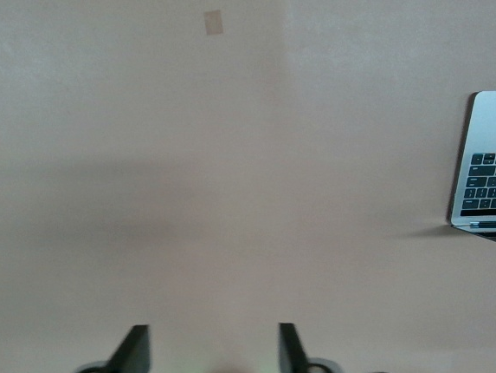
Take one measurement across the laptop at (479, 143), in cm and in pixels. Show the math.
Real size ≈ 23.1 cm
Endpoints: (479, 92), (479, 235)
Size in pixels = 235 − 92 = 143 px
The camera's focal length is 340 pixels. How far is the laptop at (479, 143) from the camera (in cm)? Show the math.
Distance = focal length × real size / size in pixels = 340 × 23.1 / 143 = 54.9 cm
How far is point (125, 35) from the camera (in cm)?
46.8
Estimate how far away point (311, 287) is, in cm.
59.8
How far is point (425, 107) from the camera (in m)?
0.499
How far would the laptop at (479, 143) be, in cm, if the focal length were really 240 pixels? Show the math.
Distance = focal length × real size / size in pixels = 240 × 23.1 / 143 = 38.8 cm
